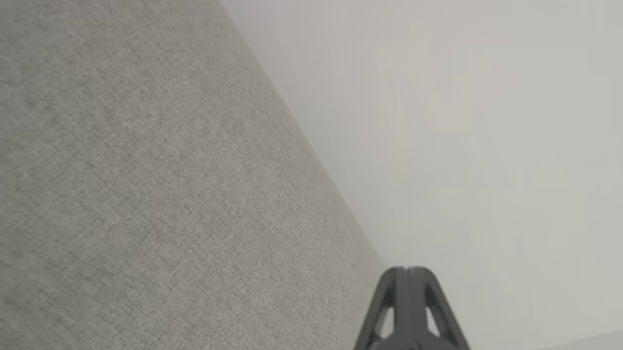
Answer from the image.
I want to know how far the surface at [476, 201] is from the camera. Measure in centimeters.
approximately 60.3 centimeters
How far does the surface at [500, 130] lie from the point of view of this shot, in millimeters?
approximately 539 millimeters
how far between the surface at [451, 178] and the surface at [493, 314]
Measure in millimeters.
approximately 297 millimeters
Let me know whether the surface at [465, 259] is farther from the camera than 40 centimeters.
yes
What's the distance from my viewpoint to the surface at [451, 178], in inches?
approximately 23.5 inches
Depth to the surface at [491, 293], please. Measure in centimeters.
approximately 68.6 centimeters
